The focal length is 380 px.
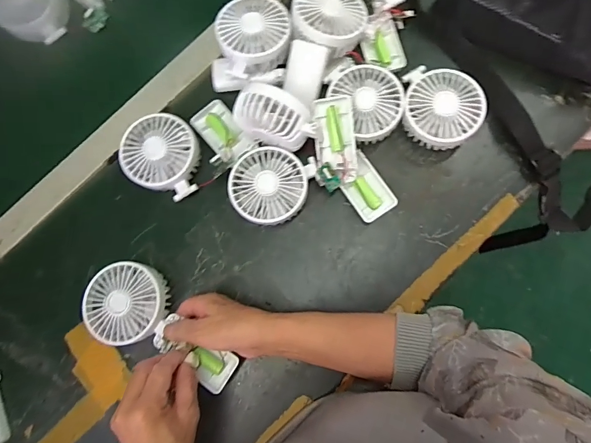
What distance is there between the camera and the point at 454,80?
1.408ft

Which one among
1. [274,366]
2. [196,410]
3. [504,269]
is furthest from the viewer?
[504,269]

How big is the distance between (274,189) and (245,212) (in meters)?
0.042

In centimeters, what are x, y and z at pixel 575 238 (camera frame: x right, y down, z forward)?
(83.5, 5.0, 110.4)

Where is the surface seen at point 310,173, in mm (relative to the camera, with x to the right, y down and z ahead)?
(18, -56, 439)

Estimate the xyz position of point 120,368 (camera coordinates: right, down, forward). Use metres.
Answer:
(-0.203, 0.171, 0.450)

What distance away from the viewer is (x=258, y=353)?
38.1 centimetres

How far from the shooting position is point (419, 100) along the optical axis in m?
0.430

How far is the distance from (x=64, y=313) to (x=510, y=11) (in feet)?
2.081

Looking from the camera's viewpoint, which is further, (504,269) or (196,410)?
(504,269)

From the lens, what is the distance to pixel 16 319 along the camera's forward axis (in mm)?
484

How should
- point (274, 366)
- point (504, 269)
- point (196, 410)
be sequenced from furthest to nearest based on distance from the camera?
1. point (504, 269)
2. point (274, 366)
3. point (196, 410)

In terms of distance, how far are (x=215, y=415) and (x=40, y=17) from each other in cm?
53.7

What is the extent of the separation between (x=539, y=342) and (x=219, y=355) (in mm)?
996

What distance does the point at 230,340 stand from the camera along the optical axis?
0.372 metres

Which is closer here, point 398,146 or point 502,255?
point 398,146

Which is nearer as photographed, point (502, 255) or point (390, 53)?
point (390, 53)

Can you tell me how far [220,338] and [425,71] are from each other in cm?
37.5

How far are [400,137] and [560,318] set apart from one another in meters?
0.937

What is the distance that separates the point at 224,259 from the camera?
463 mm

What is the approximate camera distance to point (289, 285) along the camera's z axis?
446 mm

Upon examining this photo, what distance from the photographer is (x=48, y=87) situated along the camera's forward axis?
74.5 cm

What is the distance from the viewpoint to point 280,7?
1.493ft
